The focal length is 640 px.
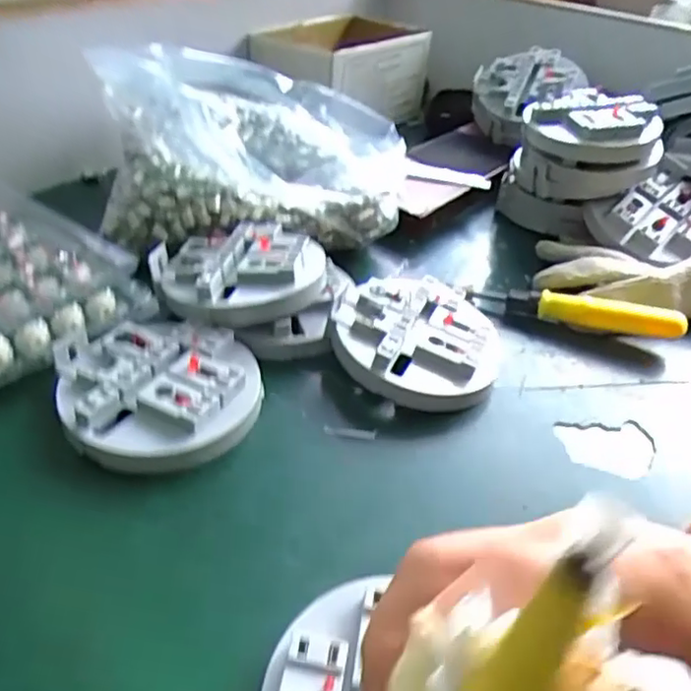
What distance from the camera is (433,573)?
17.8 centimetres

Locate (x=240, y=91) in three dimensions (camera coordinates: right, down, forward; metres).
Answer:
(-0.087, -0.211, 0.528)

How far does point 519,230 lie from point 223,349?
0.308m

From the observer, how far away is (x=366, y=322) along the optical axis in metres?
0.377

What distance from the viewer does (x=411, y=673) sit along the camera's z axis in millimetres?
143

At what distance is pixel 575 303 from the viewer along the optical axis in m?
0.429

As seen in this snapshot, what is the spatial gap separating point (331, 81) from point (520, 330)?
35.3 cm

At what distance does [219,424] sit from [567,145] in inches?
13.43

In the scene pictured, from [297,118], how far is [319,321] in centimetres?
22.7

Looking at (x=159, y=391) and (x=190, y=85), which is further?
(x=190, y=85)

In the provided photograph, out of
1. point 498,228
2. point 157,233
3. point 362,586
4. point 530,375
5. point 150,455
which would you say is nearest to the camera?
point 362,586

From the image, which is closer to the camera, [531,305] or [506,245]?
[531,305]

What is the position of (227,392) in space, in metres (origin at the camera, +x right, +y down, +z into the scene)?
(-0.062, 0.025, 0.334)

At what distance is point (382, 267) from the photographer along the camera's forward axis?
1.590ft

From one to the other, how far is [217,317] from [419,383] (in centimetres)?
12.3

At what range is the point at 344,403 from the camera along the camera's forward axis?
0.368 m

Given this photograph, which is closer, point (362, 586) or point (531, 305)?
point (362, 586)

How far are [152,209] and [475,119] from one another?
14.07 inches

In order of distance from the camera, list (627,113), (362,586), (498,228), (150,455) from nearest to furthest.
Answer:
(362,586), (150,455), (627,113), (498,228)

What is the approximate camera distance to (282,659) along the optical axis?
0.227 meters

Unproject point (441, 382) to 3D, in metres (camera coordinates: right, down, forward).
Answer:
(0.054, 0.021, 0.356)

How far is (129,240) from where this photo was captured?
446mm

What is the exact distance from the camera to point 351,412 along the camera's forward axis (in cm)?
36.1
